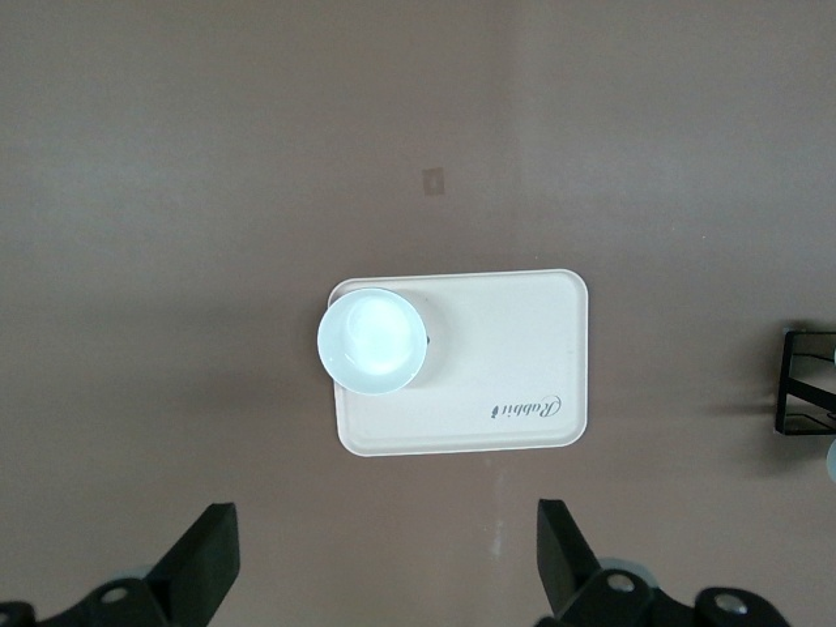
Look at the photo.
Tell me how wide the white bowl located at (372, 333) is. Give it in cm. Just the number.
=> 12.0
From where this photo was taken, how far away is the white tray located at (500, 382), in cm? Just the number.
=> 61.9
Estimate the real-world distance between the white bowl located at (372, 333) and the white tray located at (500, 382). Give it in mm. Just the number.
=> 167
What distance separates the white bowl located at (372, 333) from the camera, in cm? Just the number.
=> 58.9
